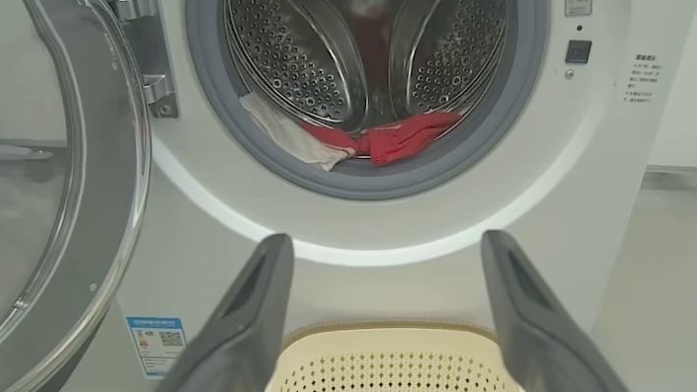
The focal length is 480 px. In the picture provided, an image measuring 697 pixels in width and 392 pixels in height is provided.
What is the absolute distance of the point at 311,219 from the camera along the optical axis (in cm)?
52.1

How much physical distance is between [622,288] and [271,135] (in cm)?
64.9

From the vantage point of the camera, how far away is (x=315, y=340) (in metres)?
0.55

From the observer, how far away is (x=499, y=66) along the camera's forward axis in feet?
1.44

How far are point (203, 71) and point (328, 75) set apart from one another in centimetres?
27.9

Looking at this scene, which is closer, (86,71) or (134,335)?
(86,71)

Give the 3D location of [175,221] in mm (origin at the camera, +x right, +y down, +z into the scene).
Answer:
(-178, 26, 514)

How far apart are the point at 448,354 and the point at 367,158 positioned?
251 mm

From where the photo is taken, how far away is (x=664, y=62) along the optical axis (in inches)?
15.92

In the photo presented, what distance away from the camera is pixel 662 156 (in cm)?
106.3

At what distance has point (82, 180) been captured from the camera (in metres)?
0.36

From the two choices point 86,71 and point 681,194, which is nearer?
point 86,71

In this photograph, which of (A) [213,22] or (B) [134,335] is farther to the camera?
(B) [134,335]

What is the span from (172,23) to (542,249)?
422 millimetres

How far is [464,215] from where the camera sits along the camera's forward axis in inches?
19.77

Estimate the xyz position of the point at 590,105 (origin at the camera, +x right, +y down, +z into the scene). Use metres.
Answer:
(0.227, -0.086, 0.435)

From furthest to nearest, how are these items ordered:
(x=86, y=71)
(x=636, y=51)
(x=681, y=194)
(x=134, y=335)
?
(x=681, y=194) > (x=134, y=335) > (x=636, y=51) > (x=86, y=71)

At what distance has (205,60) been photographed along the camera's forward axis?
1.464 feet

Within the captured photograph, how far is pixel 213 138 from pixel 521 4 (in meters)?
0.31

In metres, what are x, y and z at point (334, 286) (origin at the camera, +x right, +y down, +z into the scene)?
(-0.013, 0.100, 0.548)

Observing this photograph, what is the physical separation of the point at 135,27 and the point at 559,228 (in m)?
0.44

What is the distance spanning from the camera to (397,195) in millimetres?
502

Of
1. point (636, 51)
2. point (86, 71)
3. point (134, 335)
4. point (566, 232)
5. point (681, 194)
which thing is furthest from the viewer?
point (681, 194)
